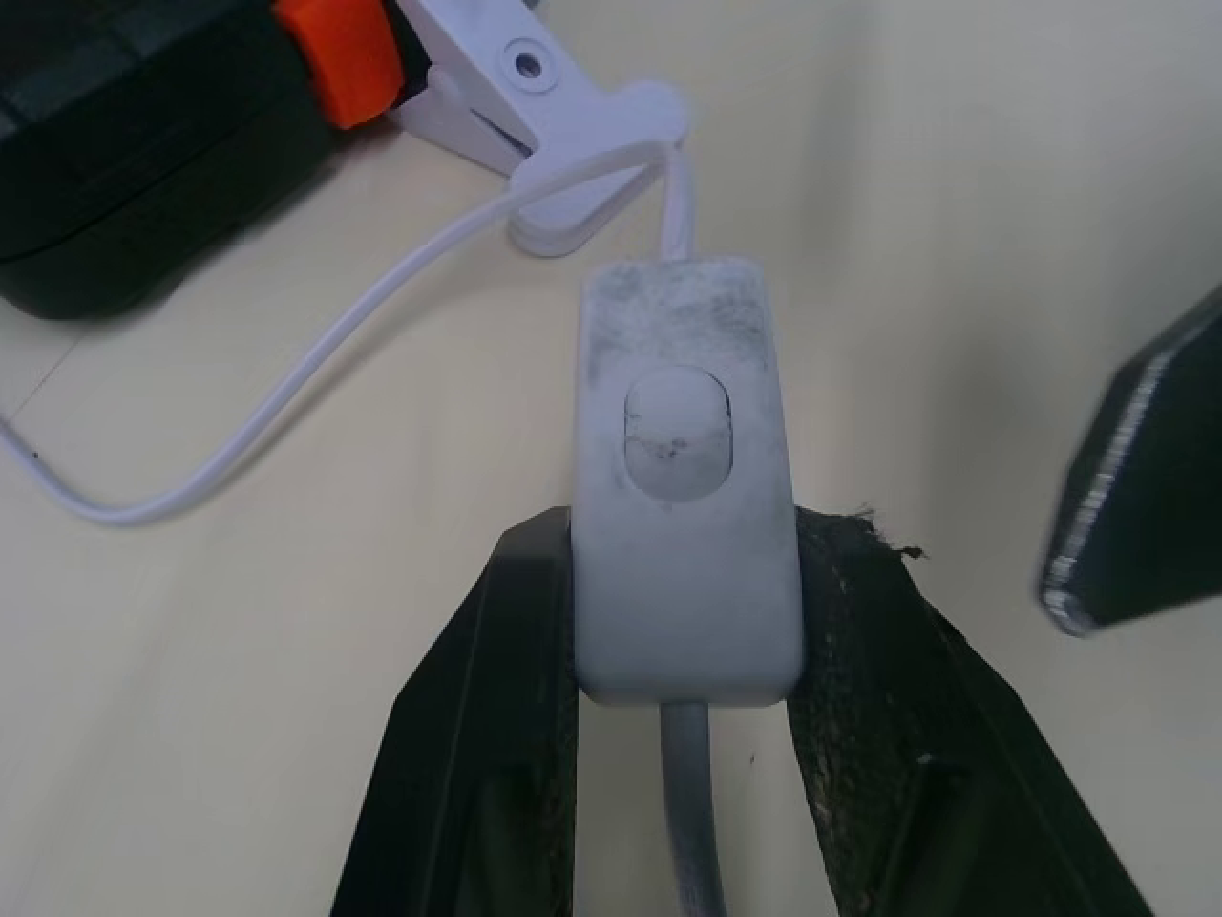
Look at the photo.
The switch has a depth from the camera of 80 mm.
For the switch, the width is 12 mm.
